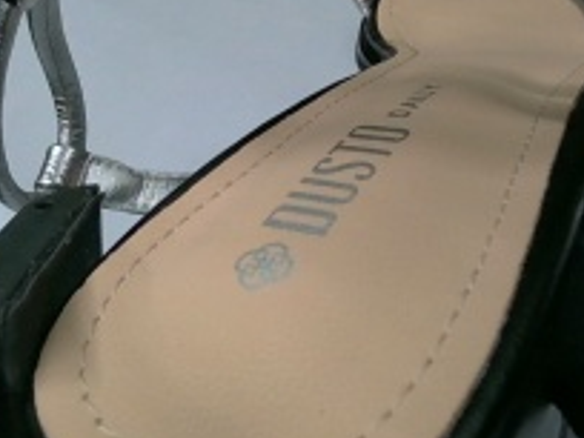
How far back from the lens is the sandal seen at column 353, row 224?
0.084 meters
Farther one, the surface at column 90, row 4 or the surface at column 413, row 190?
the surface at column 90, row 4
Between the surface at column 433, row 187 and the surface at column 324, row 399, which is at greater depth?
the surface at column 433, row 187
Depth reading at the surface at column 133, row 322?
0.074 meters
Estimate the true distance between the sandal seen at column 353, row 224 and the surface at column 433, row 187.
0.014 meters
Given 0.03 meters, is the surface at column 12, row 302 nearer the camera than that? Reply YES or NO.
NO
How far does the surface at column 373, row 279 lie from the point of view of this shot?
0.076 meters
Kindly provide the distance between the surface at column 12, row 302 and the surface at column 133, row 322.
0.014 meters
